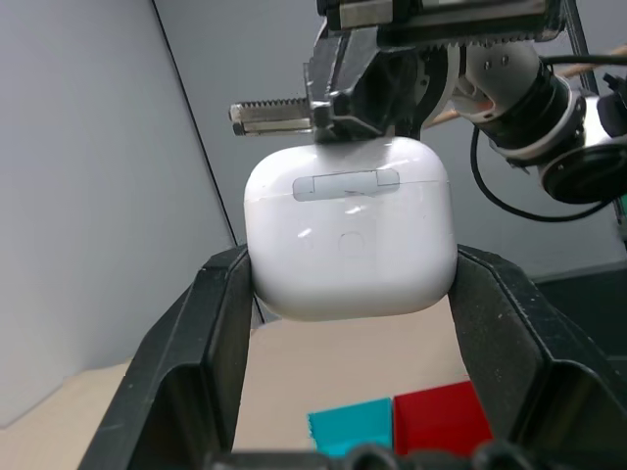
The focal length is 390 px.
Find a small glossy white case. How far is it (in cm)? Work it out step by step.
Position in the image: (349, 220)
Edges: (248, 240), (452, 220)
Span in the image = sqrt((452 - 248)^2 + (240 - 220)^2) = 205 px
Physical span ≈ 4.9 cm
Depth = focal length * physical span / span in the image = 390 * 4.9 / 205 = 9.3 cm
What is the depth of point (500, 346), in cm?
7.1
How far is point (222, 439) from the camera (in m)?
0.069
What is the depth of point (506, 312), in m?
0.069
